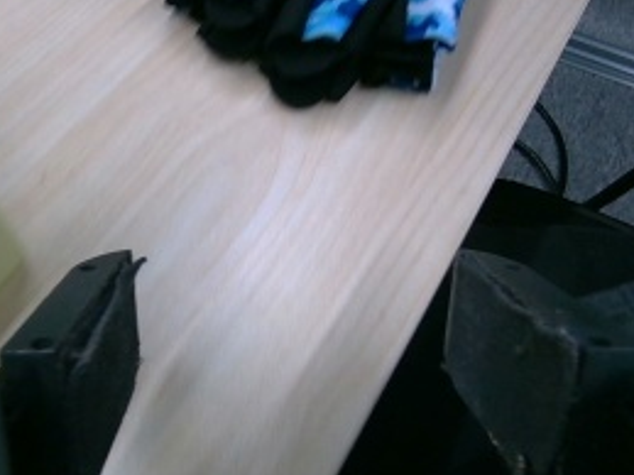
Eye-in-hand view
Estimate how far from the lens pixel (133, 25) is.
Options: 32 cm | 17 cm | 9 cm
17 cm

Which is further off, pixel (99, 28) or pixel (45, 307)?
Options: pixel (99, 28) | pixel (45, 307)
pixel (99, 28)

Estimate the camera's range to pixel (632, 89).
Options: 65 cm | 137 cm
137 cm

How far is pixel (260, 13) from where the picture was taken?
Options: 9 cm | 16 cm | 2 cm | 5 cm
16 cm

